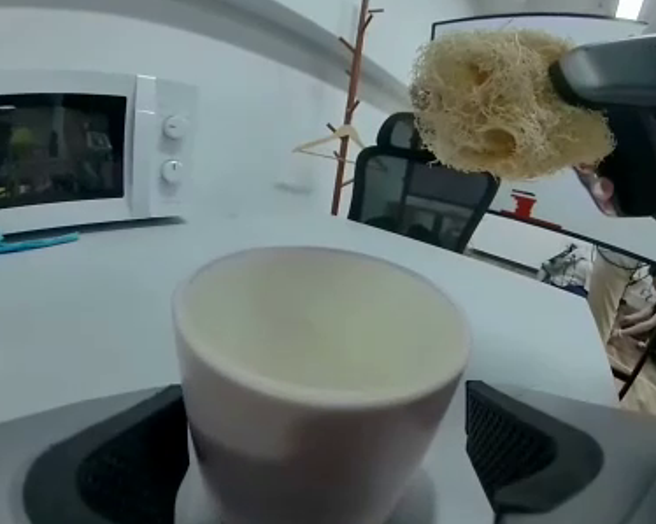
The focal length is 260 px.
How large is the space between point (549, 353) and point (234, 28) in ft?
3.985

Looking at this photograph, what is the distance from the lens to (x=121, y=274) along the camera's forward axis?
0.245 metres

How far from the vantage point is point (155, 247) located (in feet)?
1.082

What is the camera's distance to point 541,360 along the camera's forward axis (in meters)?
0.192

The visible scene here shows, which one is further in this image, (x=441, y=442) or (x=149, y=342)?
(x=149, y=342)

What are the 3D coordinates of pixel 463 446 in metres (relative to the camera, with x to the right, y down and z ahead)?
(0.072, 0.099, 0.116)

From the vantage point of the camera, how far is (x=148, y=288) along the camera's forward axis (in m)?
0.231

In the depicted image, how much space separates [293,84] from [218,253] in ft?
3.287

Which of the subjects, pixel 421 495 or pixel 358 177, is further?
pixel 358 177

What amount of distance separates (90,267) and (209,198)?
747mm

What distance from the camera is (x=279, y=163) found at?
1108 millimetres

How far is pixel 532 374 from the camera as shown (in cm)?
17.4

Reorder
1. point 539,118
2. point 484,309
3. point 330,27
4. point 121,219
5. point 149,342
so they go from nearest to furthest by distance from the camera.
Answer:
point 539,118 < point 149,342 < point 484,309 < point 121,219 < point 330,27

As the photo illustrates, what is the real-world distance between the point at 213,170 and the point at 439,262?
0.841 m

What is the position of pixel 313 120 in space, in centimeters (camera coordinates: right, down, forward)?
(-7.1, -66.4, 114.6)

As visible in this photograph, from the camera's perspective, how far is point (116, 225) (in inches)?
15.63

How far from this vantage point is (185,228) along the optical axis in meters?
0.437

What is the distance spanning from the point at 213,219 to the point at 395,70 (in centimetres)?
136.7

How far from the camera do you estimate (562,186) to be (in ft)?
2.434

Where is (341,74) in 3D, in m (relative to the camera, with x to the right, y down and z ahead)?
(0.063, -0.936, 1.153)

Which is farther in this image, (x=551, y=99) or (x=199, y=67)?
(x=199, y=67)

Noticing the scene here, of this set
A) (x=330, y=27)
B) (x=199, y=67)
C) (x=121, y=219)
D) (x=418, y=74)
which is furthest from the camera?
(x=330, y=27)

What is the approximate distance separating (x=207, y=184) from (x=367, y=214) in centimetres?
59.6
